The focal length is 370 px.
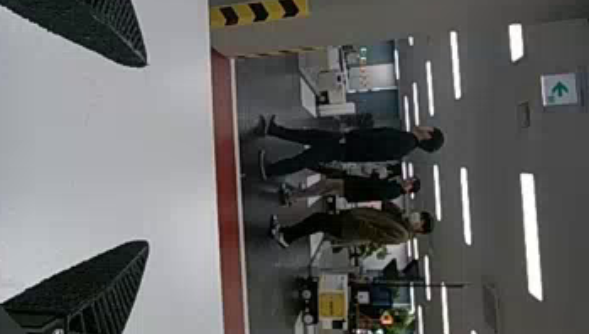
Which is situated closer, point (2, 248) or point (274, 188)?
point (2, 248)

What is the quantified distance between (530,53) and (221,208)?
127.90 inches

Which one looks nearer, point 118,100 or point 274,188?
point 118,100

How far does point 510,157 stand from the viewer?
421.2 centimetres

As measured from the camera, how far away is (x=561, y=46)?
2960 mm

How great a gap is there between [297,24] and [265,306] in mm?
2792

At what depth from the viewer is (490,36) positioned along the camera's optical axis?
4.506 meters

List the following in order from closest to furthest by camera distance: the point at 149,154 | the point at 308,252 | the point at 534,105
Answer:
the point at 149,154
the point at 534,105
the point at 308,252

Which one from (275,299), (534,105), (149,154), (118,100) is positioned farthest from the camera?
(275,299)

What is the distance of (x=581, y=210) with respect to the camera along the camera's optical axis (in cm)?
288.7

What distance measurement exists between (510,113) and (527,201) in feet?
3.359

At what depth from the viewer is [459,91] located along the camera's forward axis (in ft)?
19.835

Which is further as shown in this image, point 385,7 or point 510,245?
point 510,245

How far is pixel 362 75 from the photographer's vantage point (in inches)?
298.90

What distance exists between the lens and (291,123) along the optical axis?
18.721 feet

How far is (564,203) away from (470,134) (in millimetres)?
2749

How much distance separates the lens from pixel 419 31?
103.50 inches

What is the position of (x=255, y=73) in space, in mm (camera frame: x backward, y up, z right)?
(-3942, 1021, -424)

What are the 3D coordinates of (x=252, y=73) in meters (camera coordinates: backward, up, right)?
(-3.798, 0.984, -0.444)

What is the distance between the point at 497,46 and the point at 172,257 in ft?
15.993

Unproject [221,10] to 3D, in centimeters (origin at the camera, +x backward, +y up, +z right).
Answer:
(-223.0, 97.2, -45.2)

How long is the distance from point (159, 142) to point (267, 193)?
12.051 ft

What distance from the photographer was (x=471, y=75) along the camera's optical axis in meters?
5.412
